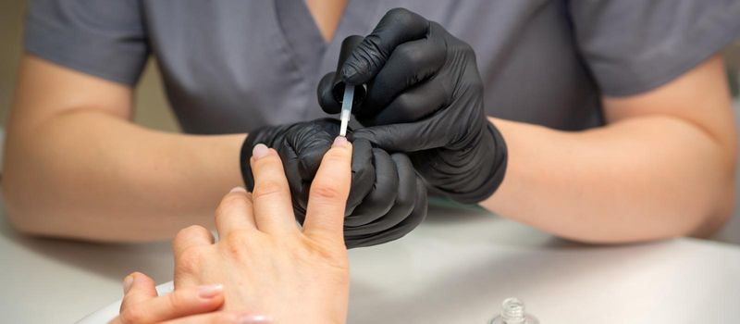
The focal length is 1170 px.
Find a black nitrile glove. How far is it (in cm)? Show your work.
Position in the image: (425, 105)
Opposite edges: (372, 33), (490, 194)
Size in the image = √((490 - 372)² + (194 - 33)²) = 200 px
Real size ≈ 13.5 cm
Depth = focal length × real size / size in the image = 1170 × 13.5 / 200 = 79.0 cm
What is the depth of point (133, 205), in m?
0.993
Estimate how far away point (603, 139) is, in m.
1.001
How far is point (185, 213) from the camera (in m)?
0.986
